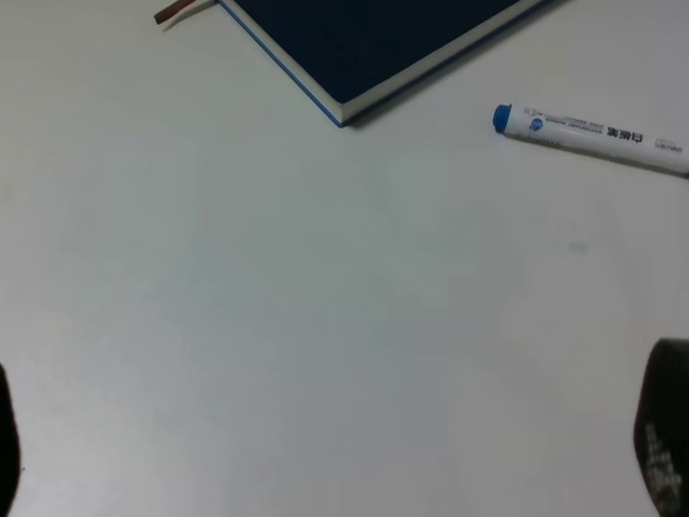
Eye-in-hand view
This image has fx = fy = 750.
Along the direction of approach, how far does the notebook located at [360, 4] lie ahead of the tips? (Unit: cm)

38.7 centimetres

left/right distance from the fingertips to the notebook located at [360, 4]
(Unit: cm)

3.9 centimetres to the right

